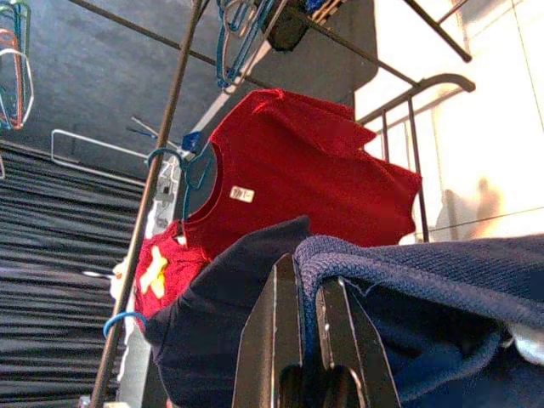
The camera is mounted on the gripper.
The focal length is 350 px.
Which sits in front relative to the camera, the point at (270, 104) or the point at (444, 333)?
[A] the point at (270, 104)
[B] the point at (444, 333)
[B]
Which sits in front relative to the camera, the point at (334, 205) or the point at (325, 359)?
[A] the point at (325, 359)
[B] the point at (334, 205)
[A]
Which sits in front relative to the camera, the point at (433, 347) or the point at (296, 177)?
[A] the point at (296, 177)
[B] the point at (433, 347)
[B]
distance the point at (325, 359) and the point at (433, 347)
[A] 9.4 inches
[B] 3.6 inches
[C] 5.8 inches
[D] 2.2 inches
[D]
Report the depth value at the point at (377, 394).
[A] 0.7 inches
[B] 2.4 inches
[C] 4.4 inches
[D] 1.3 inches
[B]
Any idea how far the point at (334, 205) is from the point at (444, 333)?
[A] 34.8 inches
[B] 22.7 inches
[B]
